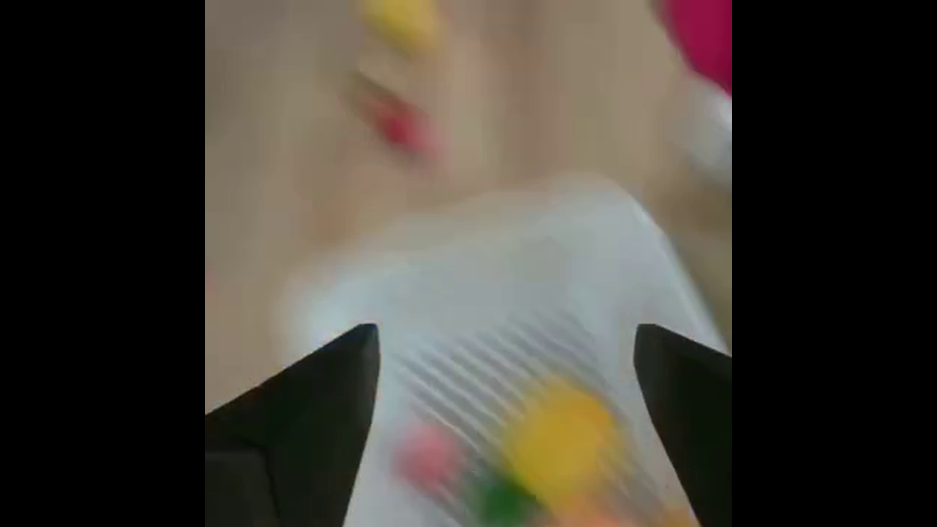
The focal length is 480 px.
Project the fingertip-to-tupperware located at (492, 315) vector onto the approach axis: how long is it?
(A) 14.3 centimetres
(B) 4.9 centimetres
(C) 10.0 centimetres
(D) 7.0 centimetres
(A)
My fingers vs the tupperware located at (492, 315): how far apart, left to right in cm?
0.2 centimetres left
